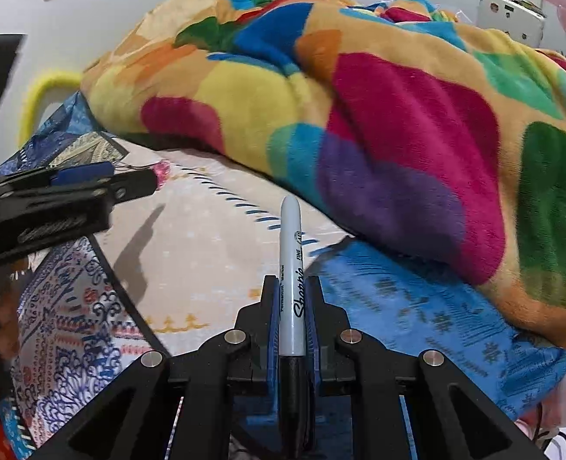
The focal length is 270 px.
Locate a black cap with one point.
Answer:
(292, 395)

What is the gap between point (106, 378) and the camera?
0.392ft

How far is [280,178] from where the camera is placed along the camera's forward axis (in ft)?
0.72

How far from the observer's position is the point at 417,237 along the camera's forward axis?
0.15 m

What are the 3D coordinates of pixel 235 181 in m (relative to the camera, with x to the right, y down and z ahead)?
(-0.042, -0.043, 0.233)

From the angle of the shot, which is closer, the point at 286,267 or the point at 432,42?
the point at 286,267

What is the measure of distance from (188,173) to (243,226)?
0.08 m

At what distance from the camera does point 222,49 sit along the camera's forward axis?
32.1cm

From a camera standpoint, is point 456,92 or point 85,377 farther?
point 456,92

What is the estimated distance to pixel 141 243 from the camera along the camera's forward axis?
6.68 inches

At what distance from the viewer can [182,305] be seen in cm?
14.2

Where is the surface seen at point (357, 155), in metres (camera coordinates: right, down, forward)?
(0.053, -0.052, 0.178)

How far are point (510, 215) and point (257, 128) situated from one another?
0.687ft

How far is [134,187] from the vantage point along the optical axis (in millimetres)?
146

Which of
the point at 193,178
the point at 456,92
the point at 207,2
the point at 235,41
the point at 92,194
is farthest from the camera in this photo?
the point at 207,2

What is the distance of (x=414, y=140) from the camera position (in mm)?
150

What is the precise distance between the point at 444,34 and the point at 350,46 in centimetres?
12.6
